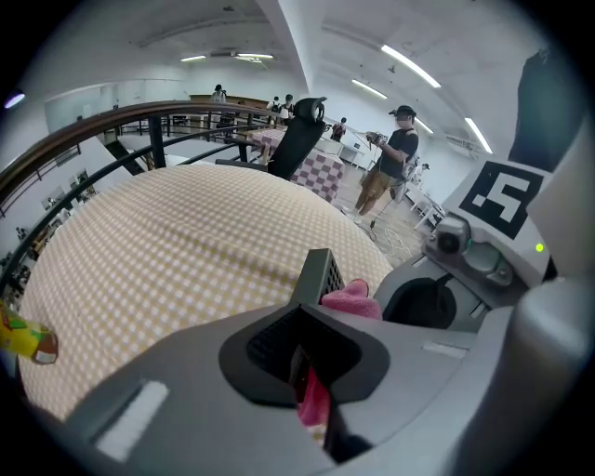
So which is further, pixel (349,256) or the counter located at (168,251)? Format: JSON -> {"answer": "pixel (349,256)"}
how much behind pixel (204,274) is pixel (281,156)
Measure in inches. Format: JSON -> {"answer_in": 29.5}
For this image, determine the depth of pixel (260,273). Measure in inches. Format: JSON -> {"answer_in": 9.7}
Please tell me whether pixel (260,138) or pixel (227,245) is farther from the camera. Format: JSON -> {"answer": "pixel (260,138)"}
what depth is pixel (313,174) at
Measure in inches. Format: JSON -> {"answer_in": 55.6}
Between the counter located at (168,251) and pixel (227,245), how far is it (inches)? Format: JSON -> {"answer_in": 4.7}
